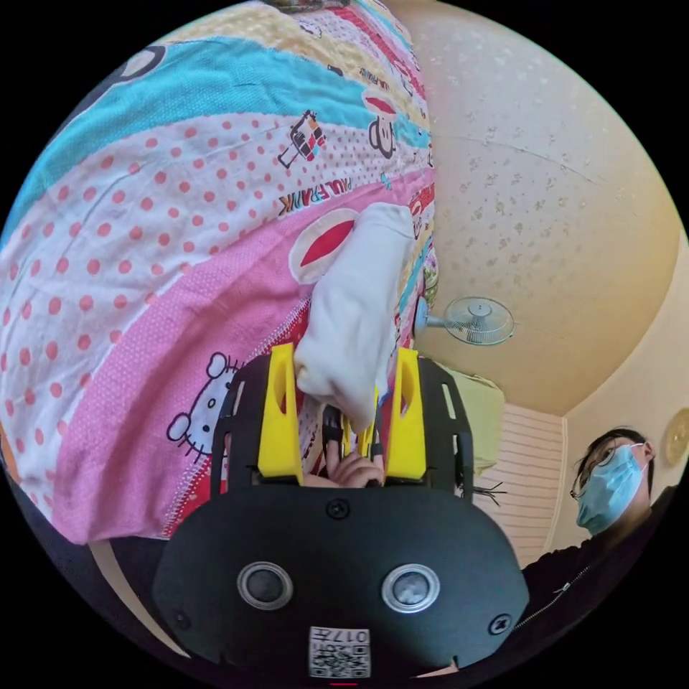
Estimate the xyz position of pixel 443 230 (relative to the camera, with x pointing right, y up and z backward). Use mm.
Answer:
(614, 777, -1064)

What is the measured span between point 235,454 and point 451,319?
1.311m

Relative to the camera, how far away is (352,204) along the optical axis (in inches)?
10.09

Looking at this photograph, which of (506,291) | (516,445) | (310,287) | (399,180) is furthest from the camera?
(516,445)

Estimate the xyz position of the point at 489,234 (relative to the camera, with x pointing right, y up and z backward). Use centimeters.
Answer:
(88.7, 72.9, -93.7)

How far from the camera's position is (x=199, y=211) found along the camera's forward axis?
91 mm

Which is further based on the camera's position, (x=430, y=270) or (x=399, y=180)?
(x=430, y=270)

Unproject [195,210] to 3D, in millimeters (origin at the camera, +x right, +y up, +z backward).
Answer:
(-97, 90, -88)

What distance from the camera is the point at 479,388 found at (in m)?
1.869

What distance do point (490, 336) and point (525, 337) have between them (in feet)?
2.482

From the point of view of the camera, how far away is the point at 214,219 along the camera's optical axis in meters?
0.103

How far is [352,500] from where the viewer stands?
0.048 metres

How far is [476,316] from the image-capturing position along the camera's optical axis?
103.2cm

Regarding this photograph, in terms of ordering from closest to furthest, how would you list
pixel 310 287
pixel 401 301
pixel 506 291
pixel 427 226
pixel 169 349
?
1. pixel 169 349
2. pixel 310 287
3. pixel 401 301
4. pixel 427 226
5. pixel 506 291

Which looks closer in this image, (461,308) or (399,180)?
(399,180)

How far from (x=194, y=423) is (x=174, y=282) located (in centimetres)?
9.1

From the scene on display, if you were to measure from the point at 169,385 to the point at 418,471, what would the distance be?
0.451 feet

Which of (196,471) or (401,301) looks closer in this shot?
(196,471)

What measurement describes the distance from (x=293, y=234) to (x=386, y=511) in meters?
0.217

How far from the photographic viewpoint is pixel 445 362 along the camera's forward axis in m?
1.998

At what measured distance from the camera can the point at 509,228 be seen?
0.839 metres

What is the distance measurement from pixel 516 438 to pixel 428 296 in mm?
2054

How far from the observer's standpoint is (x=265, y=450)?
6.6 cm
